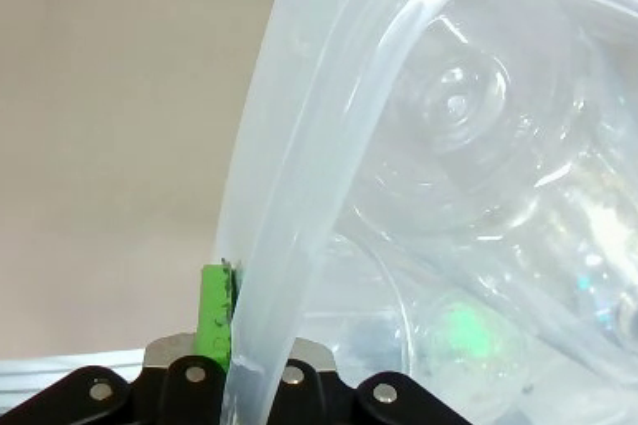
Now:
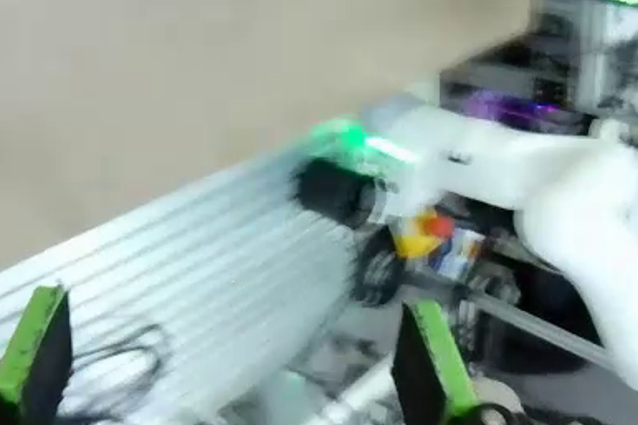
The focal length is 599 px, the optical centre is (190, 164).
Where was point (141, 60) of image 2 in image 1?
[214, 218]
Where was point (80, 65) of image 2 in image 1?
[137, 208]
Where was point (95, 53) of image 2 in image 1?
[160, 200]
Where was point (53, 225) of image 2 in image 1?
[49, 352]
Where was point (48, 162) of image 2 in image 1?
[64, 295]
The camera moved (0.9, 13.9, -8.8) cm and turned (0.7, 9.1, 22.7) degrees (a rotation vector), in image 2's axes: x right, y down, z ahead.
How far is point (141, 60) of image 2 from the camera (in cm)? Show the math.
In image 1: (214, 218)
Lens distortion: small
Corrected for the turn = (214, 218) rotated by (-0.7, -9.1, -22.7) degrees = (142, 231)
Shift in y = 231 − 60 = 171 px
Pixels from centre = 231 − 164 = 67 px
Depth = (focal length × move down − pixels from centre × move ahead) / shift = (599 × 13.9 − 67 × (-8.8)) / 171 = (8326.1 − (-589.6)) / 171 = 8915.7 / 171 = 52.1 cm
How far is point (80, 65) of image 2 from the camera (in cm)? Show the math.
In image 1: (137, 208)
Lens distortion: small
Corrected for the turn = (137, 208) rotated by (-0.7, -9.1, -22.7) degrees = (65, 253)
Shift in y = 253 − 65 = 188 px
Pixels from centre = 253 − 164 = 89 px
Depth = (focal length × move down − pixels from centre × move ahead) / shift = (599 × 13.9 − 89 × (-8.8)) / 188 = (8326.1 − (-783.2)) / 188 = 9109.3 / 188 = 48.5 cm
